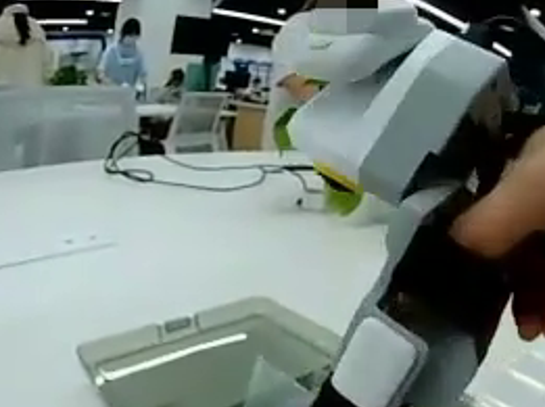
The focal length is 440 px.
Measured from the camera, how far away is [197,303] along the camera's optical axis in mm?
407

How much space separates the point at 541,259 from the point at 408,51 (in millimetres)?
90

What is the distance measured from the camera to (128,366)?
26.1 cm

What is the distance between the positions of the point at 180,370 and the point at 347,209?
0.47 metres

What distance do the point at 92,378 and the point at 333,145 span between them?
203mm

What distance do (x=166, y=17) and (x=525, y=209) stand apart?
5.76 metres

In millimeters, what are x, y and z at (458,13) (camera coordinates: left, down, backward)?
(-2264, -2613, -5065)

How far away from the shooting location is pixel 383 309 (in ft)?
0.41

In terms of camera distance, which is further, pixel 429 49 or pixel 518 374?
pixel 518 374

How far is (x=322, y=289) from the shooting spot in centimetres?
46.0

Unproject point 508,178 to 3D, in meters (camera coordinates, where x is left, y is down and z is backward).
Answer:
(-0.071, -0.010, -0.121)

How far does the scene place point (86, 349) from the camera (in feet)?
0.88

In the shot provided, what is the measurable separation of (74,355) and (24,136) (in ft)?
2.88

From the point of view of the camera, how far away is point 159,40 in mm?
5093

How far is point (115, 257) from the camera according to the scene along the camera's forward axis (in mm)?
497

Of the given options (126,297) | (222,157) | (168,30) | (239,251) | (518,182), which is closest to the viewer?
(518,182)

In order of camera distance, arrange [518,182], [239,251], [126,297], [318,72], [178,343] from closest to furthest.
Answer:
1. [518,182]
2. [318,72]
3. [178,343]
4. [126,297]
5. [239,251]

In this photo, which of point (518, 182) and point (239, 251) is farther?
point (239, 251)

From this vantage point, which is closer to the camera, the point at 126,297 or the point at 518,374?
the point at 518,374

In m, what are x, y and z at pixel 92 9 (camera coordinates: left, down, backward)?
(2.652, -2.858, -5.553)

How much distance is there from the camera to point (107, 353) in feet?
0.88

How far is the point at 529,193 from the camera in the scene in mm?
115

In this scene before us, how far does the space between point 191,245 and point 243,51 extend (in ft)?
19.06
